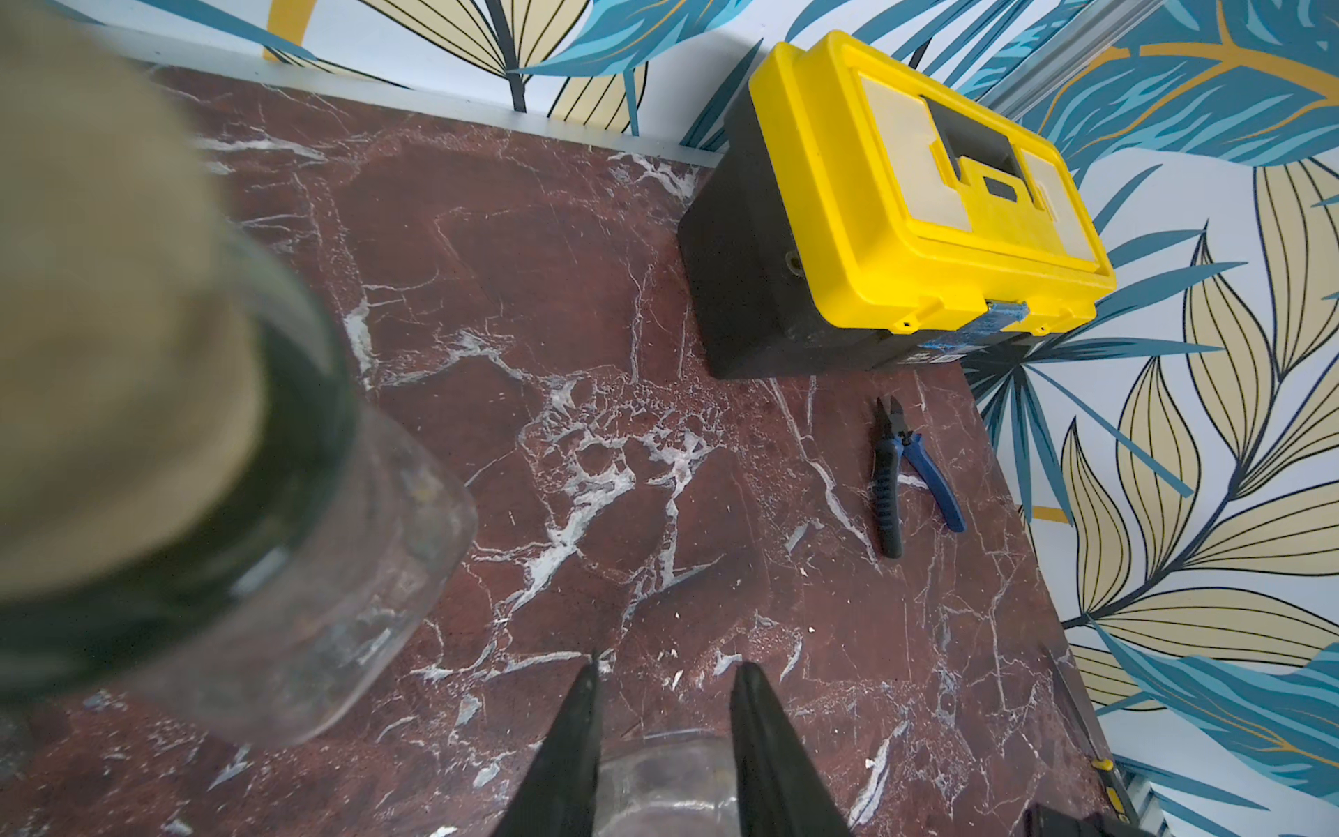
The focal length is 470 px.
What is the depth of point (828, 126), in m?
0.271
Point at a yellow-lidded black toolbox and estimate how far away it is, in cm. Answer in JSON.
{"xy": [886, 228], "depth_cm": 24.8}
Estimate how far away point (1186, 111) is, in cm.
45.1
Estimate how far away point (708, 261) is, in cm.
37.6
